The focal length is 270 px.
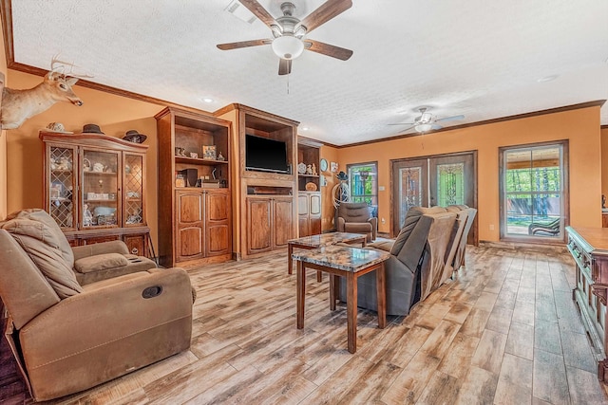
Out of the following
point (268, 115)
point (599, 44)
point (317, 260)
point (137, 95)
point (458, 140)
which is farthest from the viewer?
point (458, 140)

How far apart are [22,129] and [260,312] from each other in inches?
140

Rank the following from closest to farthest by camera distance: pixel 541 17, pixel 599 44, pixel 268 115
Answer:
pixel 541 17, pixel 599 44, pixel 268 115

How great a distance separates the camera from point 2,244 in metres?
1.20

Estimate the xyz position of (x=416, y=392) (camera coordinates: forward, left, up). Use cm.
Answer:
(144, -60, -102)

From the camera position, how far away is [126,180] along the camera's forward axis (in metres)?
3.62

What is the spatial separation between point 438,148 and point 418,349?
534 cm

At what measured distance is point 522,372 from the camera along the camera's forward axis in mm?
1590

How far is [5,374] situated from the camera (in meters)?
1.59

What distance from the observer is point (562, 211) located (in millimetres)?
4734

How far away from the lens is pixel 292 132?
5.45 meters

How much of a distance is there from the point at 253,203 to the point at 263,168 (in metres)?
0.70

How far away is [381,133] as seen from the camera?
6.52 meters

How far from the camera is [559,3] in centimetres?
216

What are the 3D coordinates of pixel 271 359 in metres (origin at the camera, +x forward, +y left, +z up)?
(1.74, 0.21, -1.02)

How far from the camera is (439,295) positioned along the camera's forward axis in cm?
286

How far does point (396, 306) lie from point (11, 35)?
4.36 m

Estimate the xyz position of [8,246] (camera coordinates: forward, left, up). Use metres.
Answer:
(1.21, 1.34, -0.20)

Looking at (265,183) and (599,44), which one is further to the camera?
(265,183)

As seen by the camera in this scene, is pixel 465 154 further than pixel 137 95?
Yes

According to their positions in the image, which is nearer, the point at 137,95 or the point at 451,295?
the point at 451,295

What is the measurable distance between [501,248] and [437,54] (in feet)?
13.7

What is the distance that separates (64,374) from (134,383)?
34 cm
